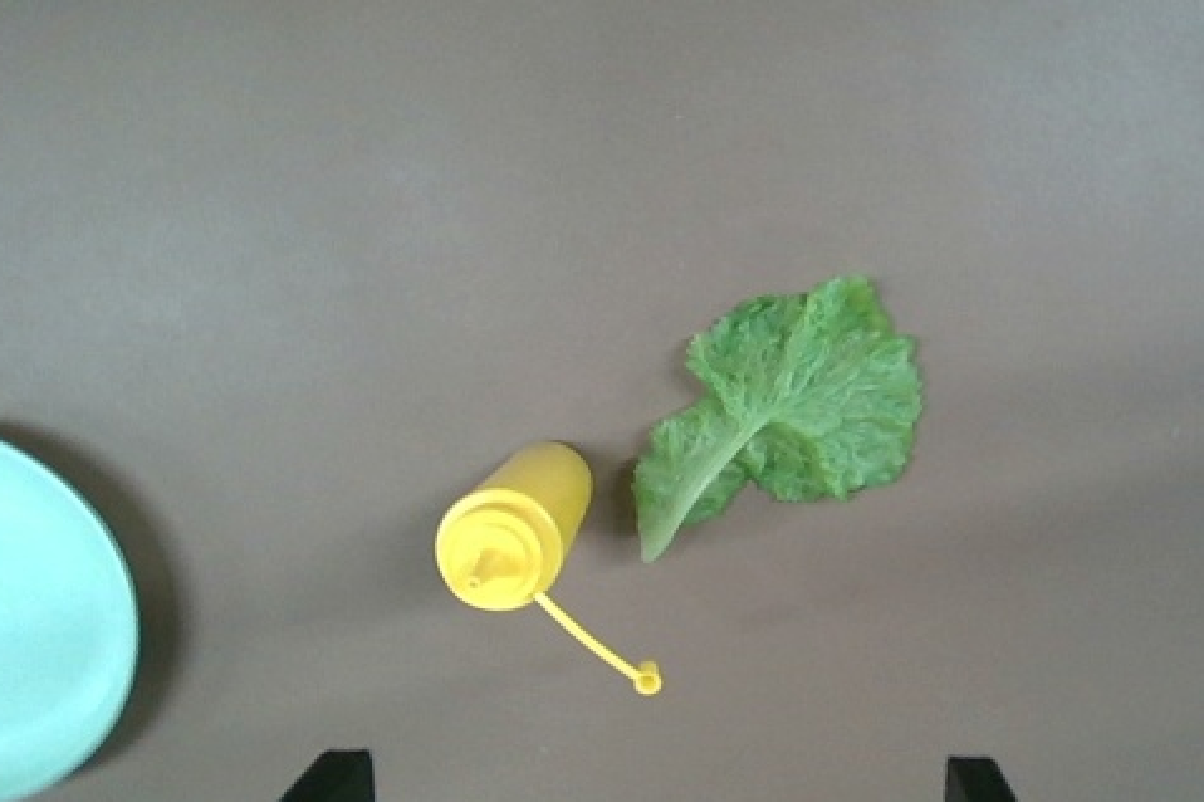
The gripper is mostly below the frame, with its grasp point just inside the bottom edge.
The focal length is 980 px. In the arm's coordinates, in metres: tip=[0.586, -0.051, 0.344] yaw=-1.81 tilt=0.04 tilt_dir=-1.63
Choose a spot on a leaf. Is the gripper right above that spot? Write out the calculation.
Leaf: pixel (808, 411)
Going straight down, the gripper lands at: (678, 478)
Offset right in the picture ≈ 0.065 m
Offset up in the picture ≈ 0.032 m
Picture right, in the arm's axes = (cos(yaw), sin(yaw)) = (cos(-1.81), sin(-1.81)) = (-0.237, -0.972)
Picture up, in the arm's axes = (-sin(yaw), cos(yaw)) = (0.972, -0.237)
Move = offset right × picture right + offset up × picture up = 0.065 × (-0.237, -0.972) + 0.032 × (0.972, -0.237) = (0.016, -0.071) m
Goal = tip + move = (0.586, -0.051) + (0.016, -0.071) = (0.602, -0.122) m
Length of the move = √(0.016² + (-0.071)²) = 0.073 m
Lined up (within 0.02 m)? 0.073 ≥ 0.02, so no
